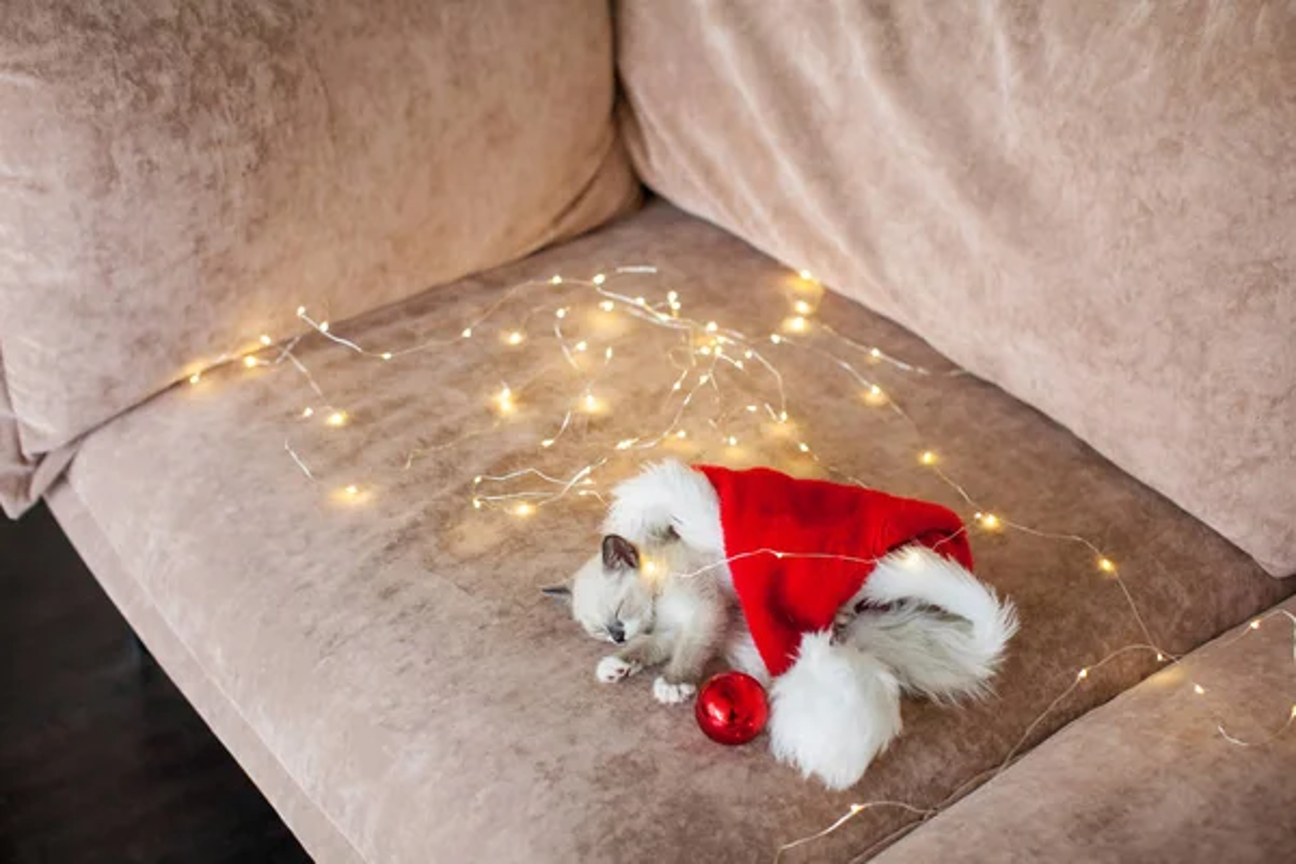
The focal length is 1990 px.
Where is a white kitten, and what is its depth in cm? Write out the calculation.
Pixel: (830, 666)
Edges: (584, 567), (986, 687)
Apparent size = sqrt((986 - 584)^2 + (687 - 567)^2) = 420 px
Real size ≈ 28.4 cm
Depth = focal length * real size / apparent size = 1990 * 28.4 / 420 = 134.6 cm
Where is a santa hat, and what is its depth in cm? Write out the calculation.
Pixel: (813, 586)
Edges: (653, 465), (973, 694)
Apparent size = sqrt((973 - 653)^2 + (694 - 465)^2) = 393 px
Real size ≈ 26.6 cm
Depth = focal length * real size / apparent size = 1990 * 26.6 / 393 = 134.7 cm
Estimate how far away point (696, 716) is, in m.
1.304
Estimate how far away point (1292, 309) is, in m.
1.357
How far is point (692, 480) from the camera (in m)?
1.389
